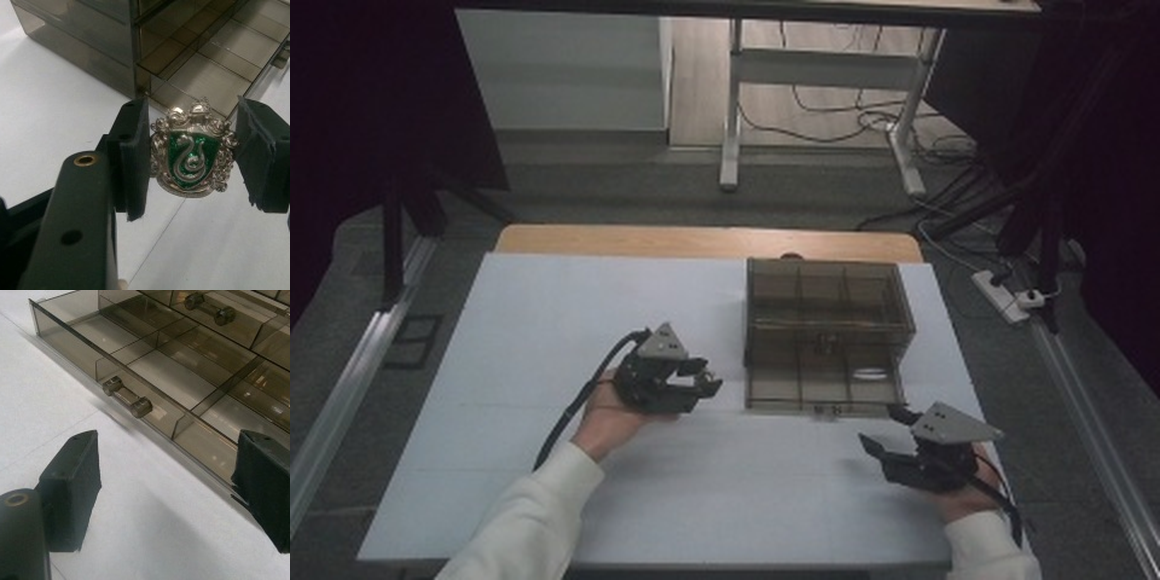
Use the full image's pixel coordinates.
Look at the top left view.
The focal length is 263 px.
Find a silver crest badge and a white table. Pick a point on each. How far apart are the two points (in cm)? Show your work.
Silver crest badge: at (192, 150), depth ≈ 9.2 cm
White table: at (4, 103), depth ≈ 20.5 cm
Difference across the image ≈ 14.5 cm
Depth difference = 20.5 - 9.2 = 11.3 cm
Distance = √(difference across the image² + depth difference²) = √(14.5² + 11.3²) = 18.4 cm
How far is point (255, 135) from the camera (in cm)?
9.0
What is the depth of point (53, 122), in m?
0.20
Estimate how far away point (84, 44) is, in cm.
19.7
